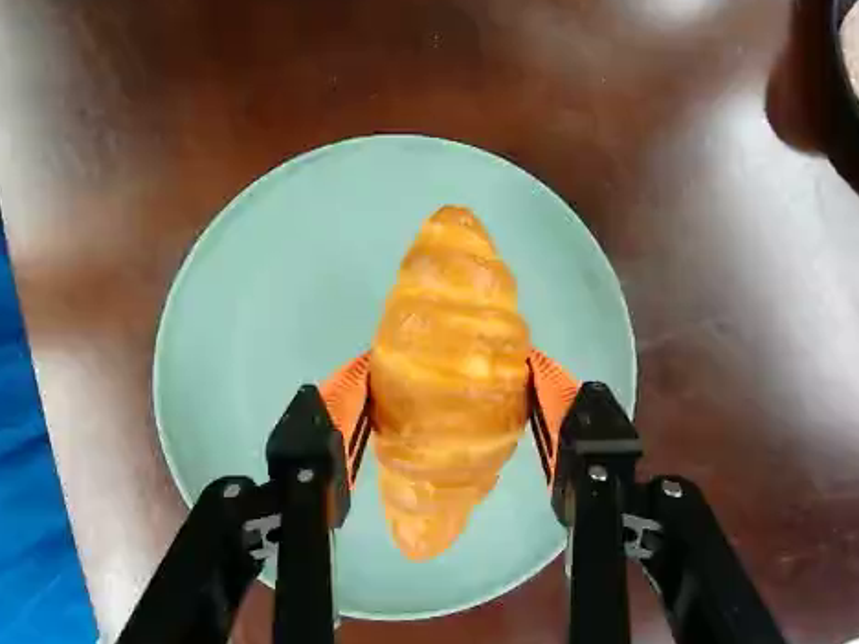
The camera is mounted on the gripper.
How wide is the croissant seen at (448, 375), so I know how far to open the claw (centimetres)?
Around 5.7 cm across.
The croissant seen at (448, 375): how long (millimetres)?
It's about 133 mm long.
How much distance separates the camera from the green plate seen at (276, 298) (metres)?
I'd estimate 0.246 m.
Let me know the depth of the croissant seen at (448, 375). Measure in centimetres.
Approximately 15.3 cm.
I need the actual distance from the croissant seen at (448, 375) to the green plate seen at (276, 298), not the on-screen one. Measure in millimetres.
Straight line: 136 mm.
